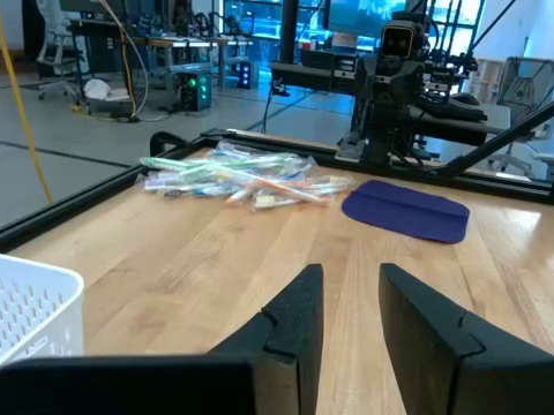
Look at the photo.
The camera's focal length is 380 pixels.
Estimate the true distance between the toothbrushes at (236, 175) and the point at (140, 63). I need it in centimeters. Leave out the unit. 446
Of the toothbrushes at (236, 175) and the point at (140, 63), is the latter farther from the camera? Yes
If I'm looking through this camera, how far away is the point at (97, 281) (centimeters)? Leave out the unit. 38
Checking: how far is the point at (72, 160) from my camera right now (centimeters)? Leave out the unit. 305
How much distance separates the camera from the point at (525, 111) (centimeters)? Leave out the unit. 318
